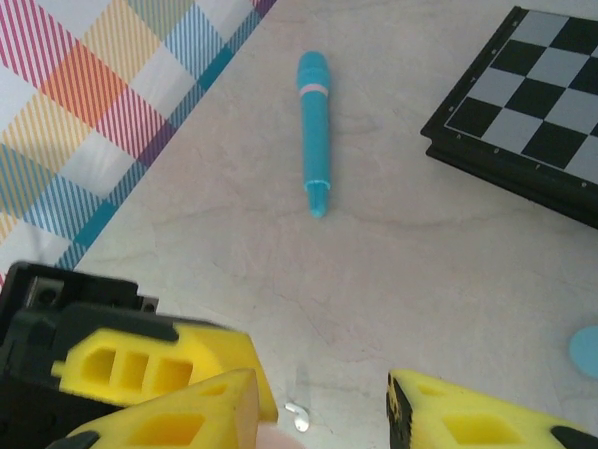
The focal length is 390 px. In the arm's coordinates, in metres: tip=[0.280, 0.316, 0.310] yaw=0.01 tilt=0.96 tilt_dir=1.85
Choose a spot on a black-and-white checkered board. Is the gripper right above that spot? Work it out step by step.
Black-and-white checkered board: at (554, 100)
Going straight down, the gripper lands at: (439, 420)
Gap right in the image ≈ 0.147 m
Gap up in the image ≈ 0.271 m
Image right, in the arm's axes = (cos(yaw), sin(yaw)) = (cos(0.01), sin(0.01)) = (1.000, 0.010)
Image up, in the arm's axes = (-sin(yaw), cos(yaw)) = (-0.010, 1.000)
Move = gap right × image right + gap up × image up = 0.147 × (1.000, 0.010) + 0.271 × (-0.010, 1.000) = (0.144, 0.272) m
Target = tip + move = (0.280, 0.316) + (0.144, 0.272) = (0.424, 0.588) m
Length of the move = √(0.144² + 0.272²) = 0.308 m
Lined up (within 0.02 m)? 0.308 ≥ 0.02, so no
